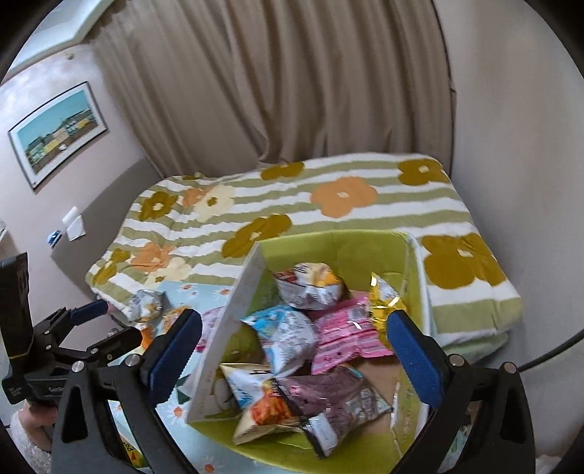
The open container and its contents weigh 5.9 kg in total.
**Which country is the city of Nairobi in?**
Kenya

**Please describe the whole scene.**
A wide view of a bedroom shows an open container holding several crinkly, colourful packages, with black gripper parts at the bottom of the view. Behind it is a bed with a striped, flower-patterned cover, and a long curtain hangs at the back. A framed picture is on the left wall, and more items lie on a patterned surface to the left of the container.

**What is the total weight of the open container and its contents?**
The container and its contents weigh 5.9 kg in total.

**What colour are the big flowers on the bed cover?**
Orange and mustard yellow

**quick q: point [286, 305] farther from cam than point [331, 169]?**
nope

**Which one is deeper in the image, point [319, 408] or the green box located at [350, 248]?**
green box located at [350, 248]

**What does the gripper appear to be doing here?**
Handling a container of packaged items

